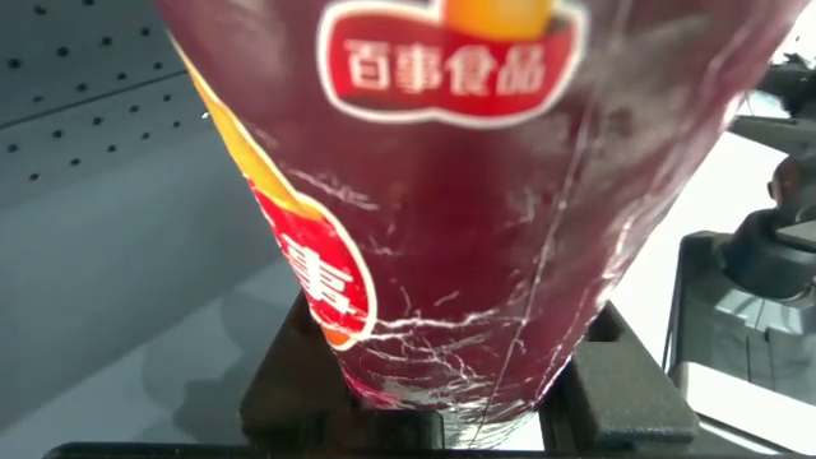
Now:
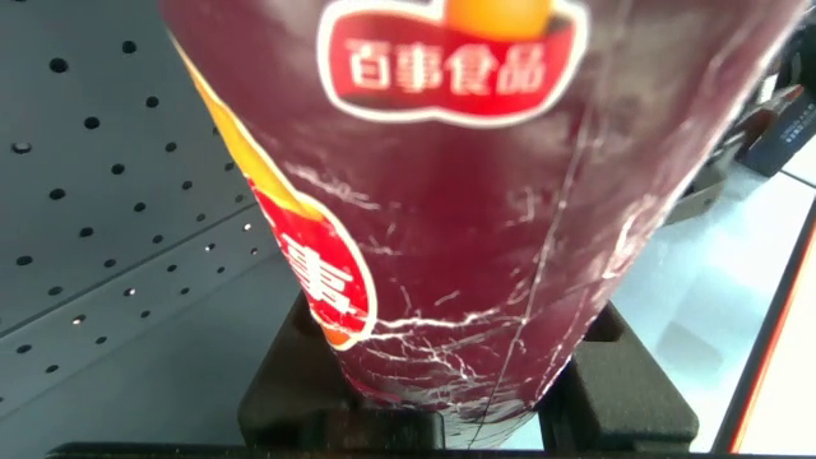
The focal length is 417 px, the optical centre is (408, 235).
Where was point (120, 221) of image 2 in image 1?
[117, 27]
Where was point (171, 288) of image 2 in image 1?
[156, 110]
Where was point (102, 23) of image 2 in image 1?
out of view
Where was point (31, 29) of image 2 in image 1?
out of view
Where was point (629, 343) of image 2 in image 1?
on the gripper
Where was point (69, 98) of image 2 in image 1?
out of view
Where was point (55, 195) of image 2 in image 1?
out of view
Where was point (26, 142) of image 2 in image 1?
out of view
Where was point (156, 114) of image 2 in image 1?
out of view
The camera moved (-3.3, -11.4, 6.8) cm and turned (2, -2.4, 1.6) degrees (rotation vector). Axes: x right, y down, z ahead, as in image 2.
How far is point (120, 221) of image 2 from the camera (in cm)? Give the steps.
Same point in image 1: (117, 27)
Lens distortion: small
With the camera's turn undone = (117, 27) rotated by (-2, 2.4, -1.6) degrees = (141, 58)
Parallax in y = 58 - 221 = -163 px
Pixels from centre = 58 - 235 = -177 px
Depth = (focal length · move down - pixels from centre · move ahead) / parallax = (417 · (-11.4) - (-177) · 6.8) / (-163) = (-4753.8 - (-1203.6)) / (-163) = -3550.2 / (-163) = 21.8 cm
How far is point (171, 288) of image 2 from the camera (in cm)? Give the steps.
Same point in image 1: (156, 110)
Lens distortion: small
With the camera's turn undone = (156, 110) rotated by (-2, 2.4, -1.6) degrees = (178, 135)
Parallax in y = 135 - 288 = -153 px
Pixels from centre = 135 - 235 = -100 px
Depth = (focal length · move down - pixels from centre · move ahead) / parallax = (417 · (-11.4) - (-100) · 6.8) / (-153) = (-4753.8 - (-680)) / (-153) = -4073.8 / (-153) = 26.6 cm
